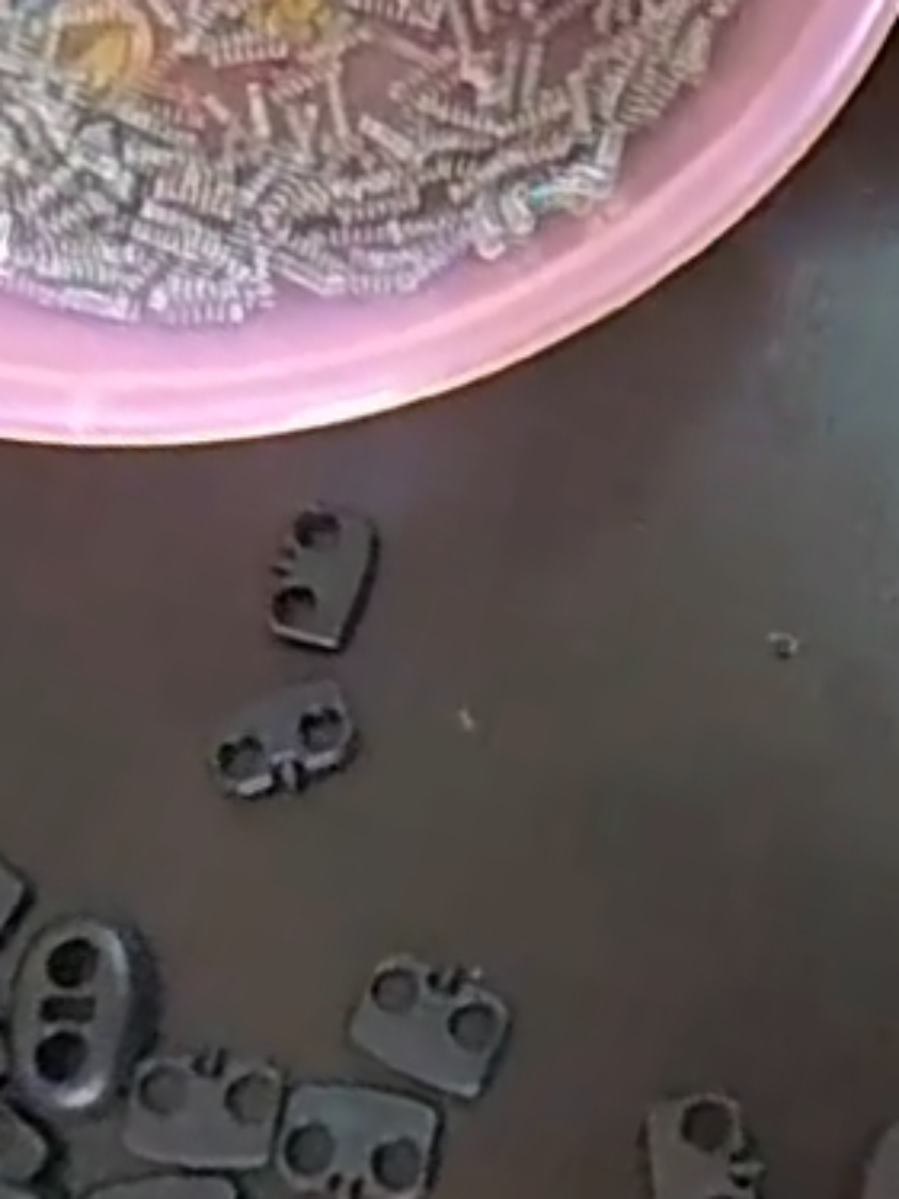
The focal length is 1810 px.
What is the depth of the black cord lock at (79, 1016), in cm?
20.9
